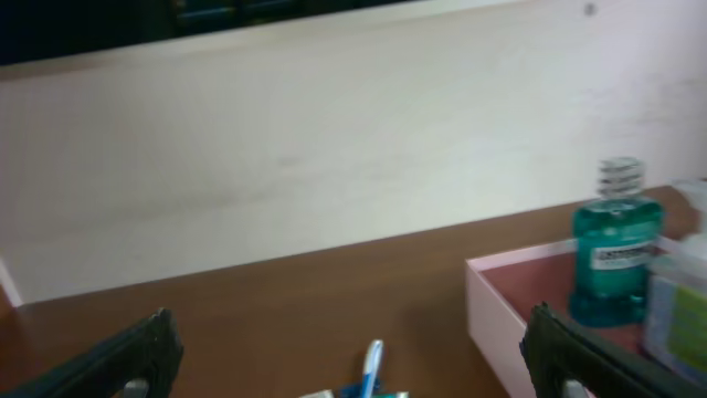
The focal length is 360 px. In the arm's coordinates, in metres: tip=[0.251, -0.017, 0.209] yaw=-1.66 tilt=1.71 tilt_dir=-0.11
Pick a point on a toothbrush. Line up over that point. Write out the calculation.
Toothbrush: at (373, 354)
Going straight down, the gripper lands: below the picture
Offset right in the picture ≈ -0.010 m
Offset up in the picture ≈ 0.210 m
Picture right, in the arm's axes = (cos(yaw), sin(yaw)) = (cos(-1.66), sin(-1.66)) = (-0.089, -0.996)
Picture up, in the arm's axes = (-sin(yaw), cos(yaw)) = (0.996, -0.089)
Move = offset right × picture right + offset up × picture up = -0.010 × (-0.089, -0.996) + 0.210 × (0.996, -0.089) = (0.210, -0.009) m
New position = tip + move = (0.251, -0.017) + (0.210, -0.009) = (0.461, -0.026) m
Distance to move = √(0.210² + (-0.009)²) = 0.210 m
Lined up to begin with (within 0.02 m)? 0.210 ≥ 0.02, so no
